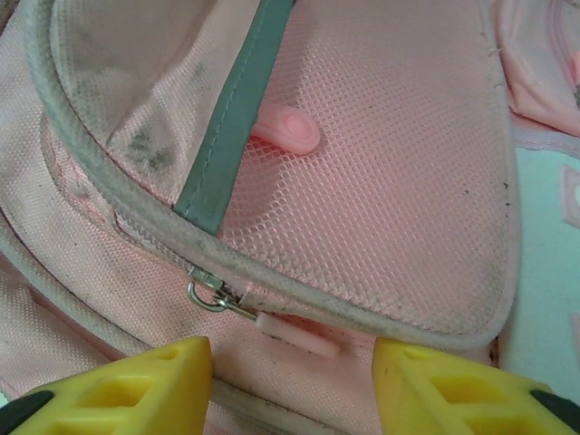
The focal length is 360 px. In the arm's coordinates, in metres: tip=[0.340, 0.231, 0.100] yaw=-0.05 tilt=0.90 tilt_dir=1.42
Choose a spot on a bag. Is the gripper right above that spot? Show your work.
Bag: pixel (141, 201)
Going straight down, the gripper lands at: (289, 358)
Error right in the image ≈ -0.035 m
Error up in the image ≈ 0.027 m
Image right, in the arm's axes = (cos(yaw), sin(yaw)) = (cos(-0.05), sin(-0.05)) = (0.999, -0.050)
Image up, in the arm's axes = (-sin(yaw), cos(yaw)) = (0.050, 0.999)
Move = error right × image right + error up × image up = -0.035 × (0.999, -0.050) + 0.027 × (0.050, 0.999) = (-0.034, 0.029) m
Goal = tip + move = (0.340, 0.231) + (-0.034, 0.029) = (0.306, 0.260) m
Distance to move = √((-0.034)² + 0.029²) = 0.045 m
Lined up (within 0.02 m)? 0.045 ≥ 0.02, so no
